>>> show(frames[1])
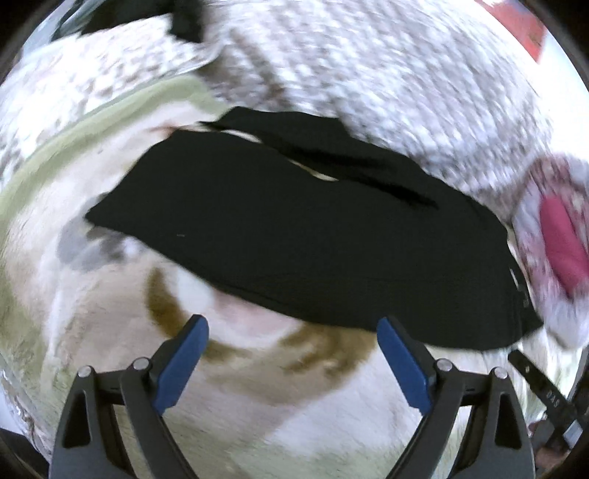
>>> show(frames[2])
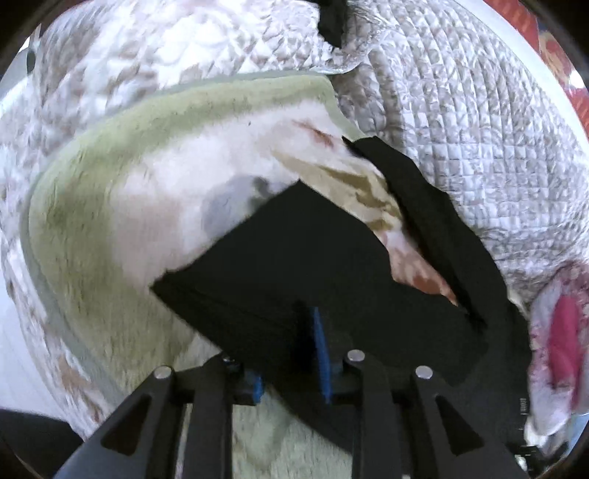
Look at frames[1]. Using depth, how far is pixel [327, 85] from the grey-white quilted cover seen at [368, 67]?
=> 9.6 cm
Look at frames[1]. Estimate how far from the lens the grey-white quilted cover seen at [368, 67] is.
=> 30.1 cm
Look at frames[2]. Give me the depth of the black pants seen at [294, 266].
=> 14.4 cm
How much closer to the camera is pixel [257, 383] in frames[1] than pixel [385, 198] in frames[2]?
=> 13.4 cm
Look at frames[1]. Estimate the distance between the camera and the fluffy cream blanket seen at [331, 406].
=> 11.4 cm
